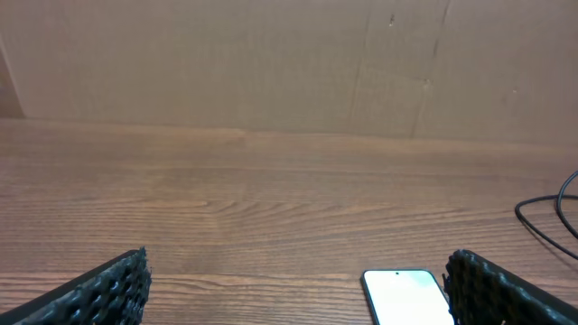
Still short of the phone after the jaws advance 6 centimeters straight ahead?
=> yes
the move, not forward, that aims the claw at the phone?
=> I'd say 11.2 centimeters right and 16.5 centimeters down.
